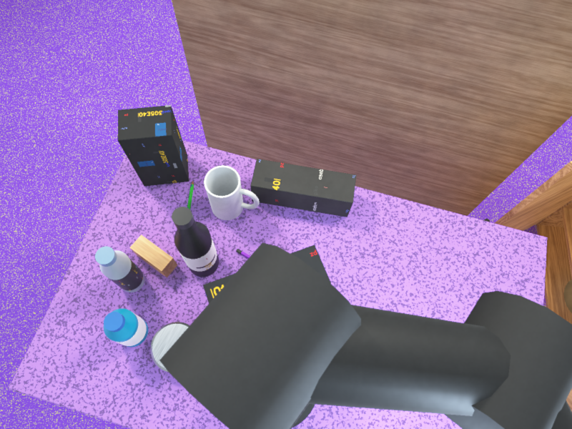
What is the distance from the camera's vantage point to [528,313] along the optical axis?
40.9 cm

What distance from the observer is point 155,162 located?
0.845 meters

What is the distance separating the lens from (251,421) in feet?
0.936

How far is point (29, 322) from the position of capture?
142.0 cm

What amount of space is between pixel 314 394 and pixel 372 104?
0.910 metres

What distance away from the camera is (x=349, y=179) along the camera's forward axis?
865mm

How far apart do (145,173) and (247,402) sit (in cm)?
67.4

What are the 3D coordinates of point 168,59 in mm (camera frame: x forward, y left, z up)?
(1860, 495, 651)

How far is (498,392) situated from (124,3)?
7.018 ft

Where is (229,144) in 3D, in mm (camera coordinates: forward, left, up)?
(1497, 190, 239)

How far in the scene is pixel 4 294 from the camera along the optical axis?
1.452 meters

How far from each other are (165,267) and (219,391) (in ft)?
1.829

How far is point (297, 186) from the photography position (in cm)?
85.4

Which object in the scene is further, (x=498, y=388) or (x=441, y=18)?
(x=441, y=18)

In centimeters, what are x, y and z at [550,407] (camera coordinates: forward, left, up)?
(38.1, -22.8, -16.7)

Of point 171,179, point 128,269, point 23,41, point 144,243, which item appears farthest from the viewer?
point 23,41

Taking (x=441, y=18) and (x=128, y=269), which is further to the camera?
(x=441, y=18)

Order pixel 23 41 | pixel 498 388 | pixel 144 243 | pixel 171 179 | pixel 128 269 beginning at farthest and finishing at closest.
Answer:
pixel 23 41, pixel 171 179, pixel 144 243, pixel 128 269, pixel 498 388

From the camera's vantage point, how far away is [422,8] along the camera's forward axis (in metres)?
0.836

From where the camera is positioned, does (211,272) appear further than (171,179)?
No

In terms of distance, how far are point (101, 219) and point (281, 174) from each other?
37.6cm

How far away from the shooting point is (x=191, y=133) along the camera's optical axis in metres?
1.721

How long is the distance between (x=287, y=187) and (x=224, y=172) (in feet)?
0.406
